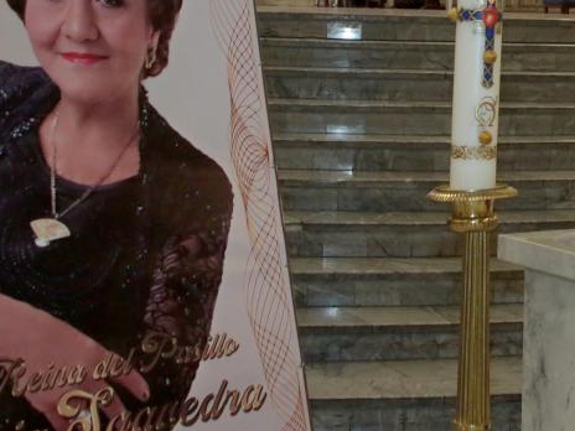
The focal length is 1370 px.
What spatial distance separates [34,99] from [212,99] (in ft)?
1.37

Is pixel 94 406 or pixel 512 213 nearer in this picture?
pixel 94 406

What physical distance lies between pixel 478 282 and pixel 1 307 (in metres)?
1.03

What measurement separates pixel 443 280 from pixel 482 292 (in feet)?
10.1

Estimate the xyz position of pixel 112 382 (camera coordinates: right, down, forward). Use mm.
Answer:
(-326, 312, 2658)

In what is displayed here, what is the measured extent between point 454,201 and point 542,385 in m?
0.89

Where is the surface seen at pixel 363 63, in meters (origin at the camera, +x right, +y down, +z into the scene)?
(0.44, -0.89, 8.00)

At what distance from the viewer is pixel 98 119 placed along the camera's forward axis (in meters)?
2.70

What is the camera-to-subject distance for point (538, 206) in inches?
272

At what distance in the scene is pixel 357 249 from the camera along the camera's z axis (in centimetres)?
639

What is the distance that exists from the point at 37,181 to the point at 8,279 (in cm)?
19

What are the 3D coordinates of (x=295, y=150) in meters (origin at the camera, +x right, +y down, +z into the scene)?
(0.04, -0.33, 7.01)

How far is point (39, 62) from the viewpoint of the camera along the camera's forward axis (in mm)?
2624

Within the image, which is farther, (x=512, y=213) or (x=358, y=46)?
(x=358, y=46)

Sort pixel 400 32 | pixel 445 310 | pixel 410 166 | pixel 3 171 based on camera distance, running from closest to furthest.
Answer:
pixel 3 171 < pixel 445 310 < pixel 410 166 < pixel 400 32

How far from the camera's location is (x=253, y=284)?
2901 millimetres

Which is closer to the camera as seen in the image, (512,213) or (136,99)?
(136,99)

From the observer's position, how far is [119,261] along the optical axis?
268 centimetres

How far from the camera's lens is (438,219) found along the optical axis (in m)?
6.54

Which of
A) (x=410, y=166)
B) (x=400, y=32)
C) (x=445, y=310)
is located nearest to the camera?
(x=445, y=310)

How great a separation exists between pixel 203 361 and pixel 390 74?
5.08 metres

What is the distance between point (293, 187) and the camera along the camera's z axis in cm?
667

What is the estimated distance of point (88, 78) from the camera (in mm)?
2690
